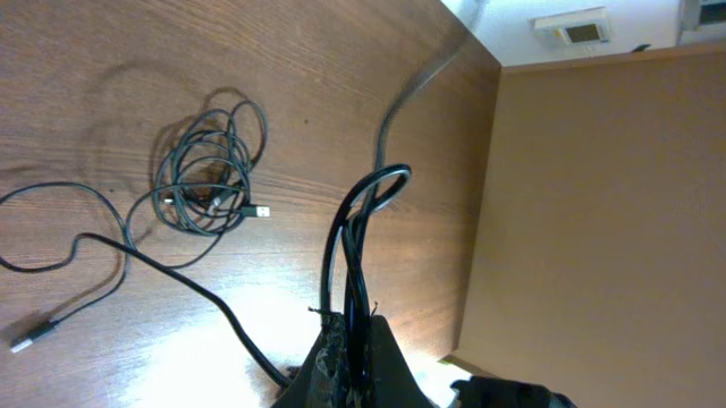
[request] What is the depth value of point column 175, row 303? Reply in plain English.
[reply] The camera is separated from point column 175, row 303 by 39.2 cm.
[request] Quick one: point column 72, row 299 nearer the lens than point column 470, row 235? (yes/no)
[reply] Yes.
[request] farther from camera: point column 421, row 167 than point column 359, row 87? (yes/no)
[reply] Yes.
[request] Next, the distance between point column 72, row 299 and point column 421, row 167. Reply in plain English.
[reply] From point column 72, row 299 to point column 421, row 167 it is 58.3 cm.
